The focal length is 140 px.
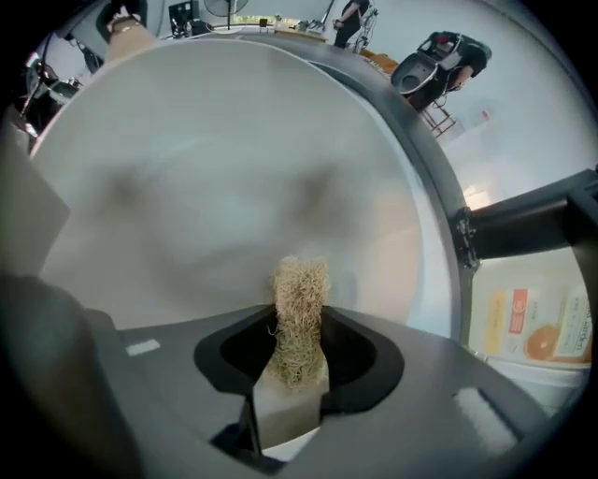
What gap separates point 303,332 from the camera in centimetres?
9.4

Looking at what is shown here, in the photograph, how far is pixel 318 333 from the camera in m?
0.10

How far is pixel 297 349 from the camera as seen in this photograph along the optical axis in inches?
3.62

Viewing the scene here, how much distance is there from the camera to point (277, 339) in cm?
9.2

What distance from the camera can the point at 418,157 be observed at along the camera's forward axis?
0.12m

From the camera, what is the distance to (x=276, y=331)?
0.09 metres

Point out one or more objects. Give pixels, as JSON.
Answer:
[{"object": "soap bottle", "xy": [528, 323]}]

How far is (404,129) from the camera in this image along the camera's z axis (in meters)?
0.12
